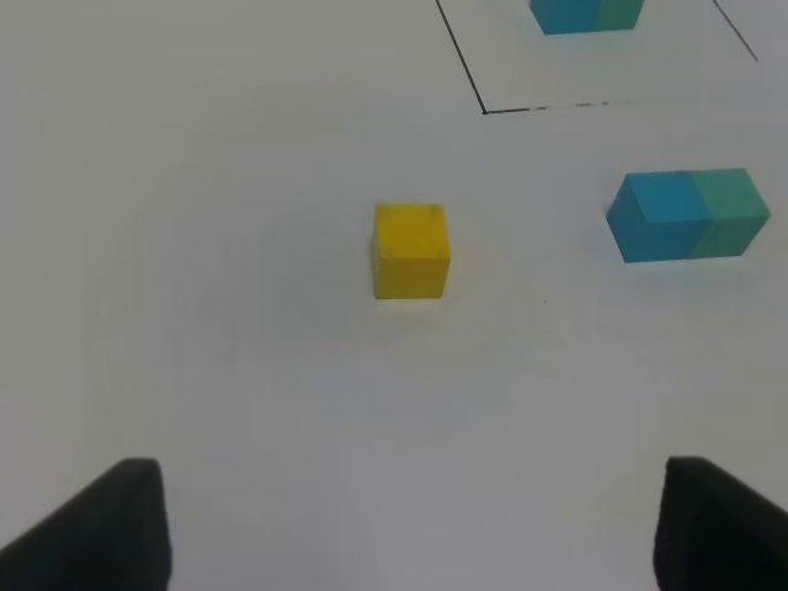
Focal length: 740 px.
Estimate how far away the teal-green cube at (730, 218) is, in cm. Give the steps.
Physical span ≈ 5.4 cm
Edges: (730, 169), (731, 255)
Span in the image = √((731 - 730)² + (255 - 169)²) = 86 px
Depth = focal length × physical span / span in the image = 740 × 5.4 / 86 = 46.5 cm
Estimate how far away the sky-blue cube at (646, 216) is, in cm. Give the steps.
Physical span ≈ 6.3 cm
Edges: (607, 219), (709, 213)
Span in the image = √((709 - 607)² + (219 - 213)²) = 102 px
Depth = focal length × physical span / span in the image = 740 × 6.3 / 102 = 45.7 cm
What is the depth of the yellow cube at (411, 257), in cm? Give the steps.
Physical span ≈ 5.5 cm
Edges: (411, 205), (411, 298)
Span in the image = 298 - 205 = 93 px
Depth = focal length × physical span / span in the image = 740 × 5.5 / 93 = 43.8 cm
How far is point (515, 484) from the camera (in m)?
0.379
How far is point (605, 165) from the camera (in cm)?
52.4
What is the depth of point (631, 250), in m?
0.469
